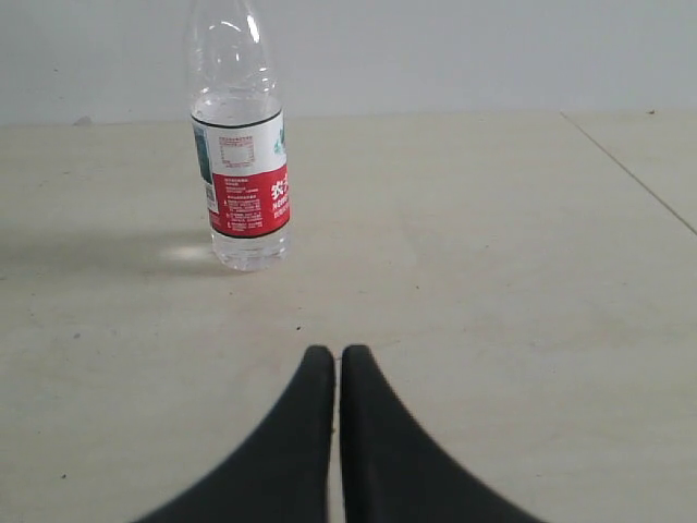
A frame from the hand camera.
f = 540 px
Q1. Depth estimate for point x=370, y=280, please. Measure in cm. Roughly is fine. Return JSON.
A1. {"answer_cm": 42}

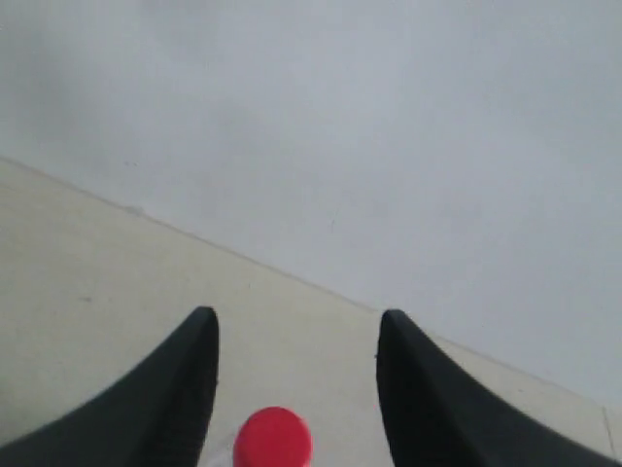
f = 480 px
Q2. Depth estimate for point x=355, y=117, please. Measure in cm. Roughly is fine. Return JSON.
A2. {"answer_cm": 41}

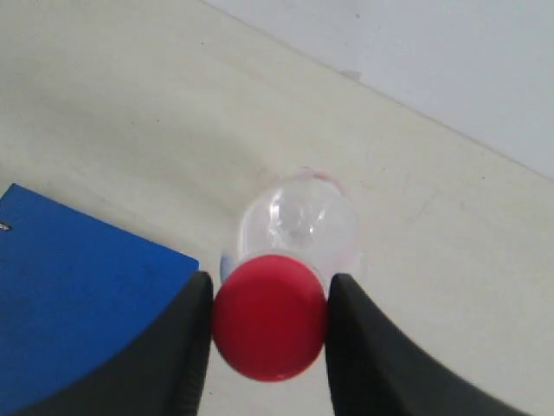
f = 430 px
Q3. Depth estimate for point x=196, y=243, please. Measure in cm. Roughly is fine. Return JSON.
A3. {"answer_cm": 33}

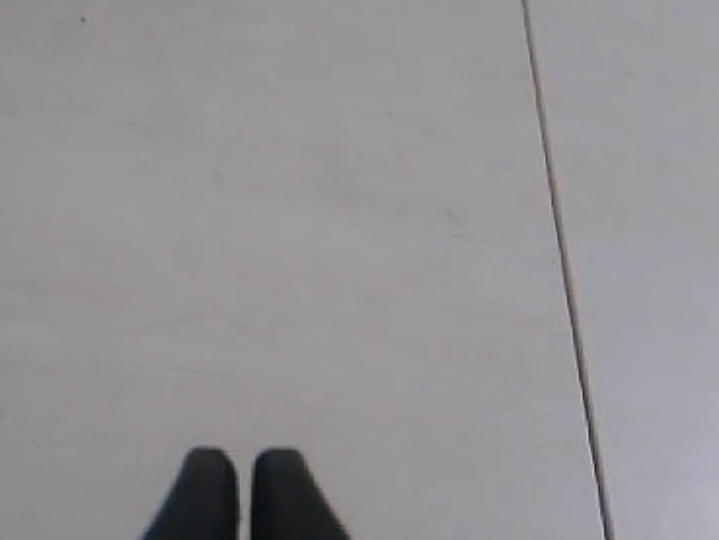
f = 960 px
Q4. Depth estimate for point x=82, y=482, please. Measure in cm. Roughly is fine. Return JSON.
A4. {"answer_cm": 34}

